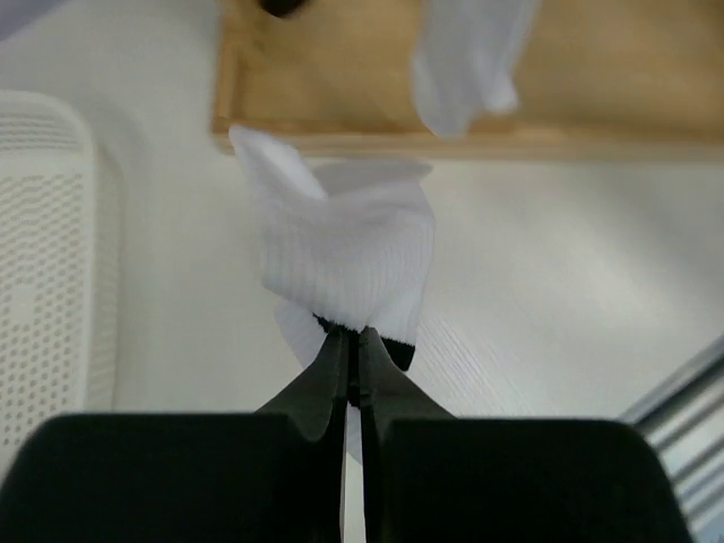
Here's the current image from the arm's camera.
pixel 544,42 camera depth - 44.8 centimetres
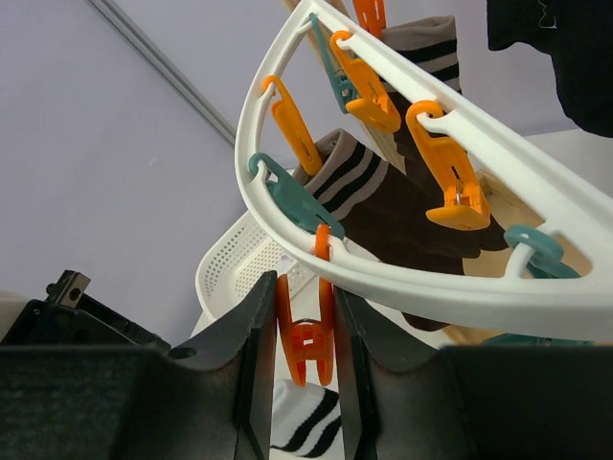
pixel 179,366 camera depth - 4.1 centimetres
